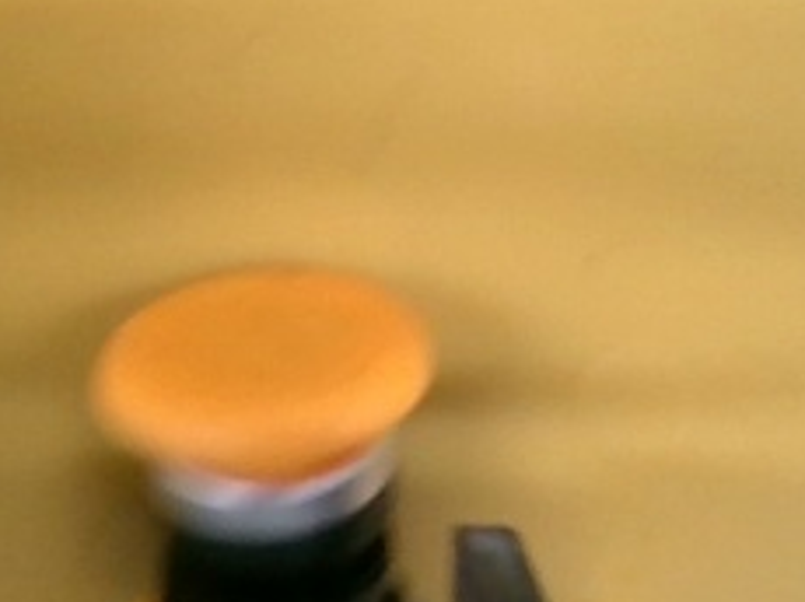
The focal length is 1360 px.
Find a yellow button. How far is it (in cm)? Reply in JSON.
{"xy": [260, 376], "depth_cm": 15.5}
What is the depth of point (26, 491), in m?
0.188
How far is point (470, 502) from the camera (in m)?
0.187
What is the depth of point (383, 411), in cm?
15.2
